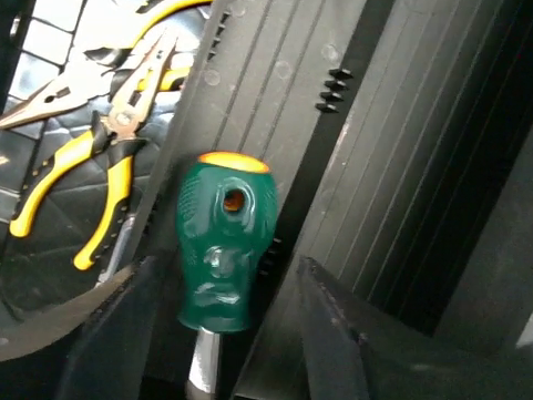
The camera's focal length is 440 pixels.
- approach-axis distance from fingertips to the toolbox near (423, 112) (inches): 2.5
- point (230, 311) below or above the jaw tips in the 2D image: below
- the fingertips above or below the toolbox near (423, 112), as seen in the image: below
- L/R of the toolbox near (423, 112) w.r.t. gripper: right
